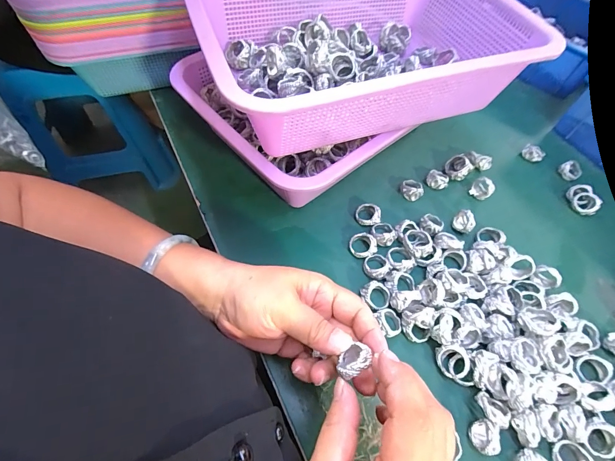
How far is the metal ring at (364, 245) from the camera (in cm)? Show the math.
Endpoints: (348, 245), (377, 245)
Physical span: about 3.0 cm
Apparent span = 377 - 348 = 29 px
Focal length: about 320 px
Distance = focal length * physical span / apparent span = 320 * 3.0 / 29 = 33.1 cm
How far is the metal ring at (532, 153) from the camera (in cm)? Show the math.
Endpoints: (523, 147), (542, 159)
Physical span: about 3.0 cm
Apparent span = sqrt((542 - 523)^2 + (159 - 147)^2) = 22 px
Distance = focal length * physical span / apparent span = 320 * 3.0 / 22 = 43.6 cm
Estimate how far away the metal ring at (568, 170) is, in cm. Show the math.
Endpoints: (557, 171), (581, 171)
Physical span: about 3.1 cm
Apparent span = 581 - 557 = 24 px
Distance = focal length * physical span / apparent span = 320 * 3.1 / 24 = 41.3 cm
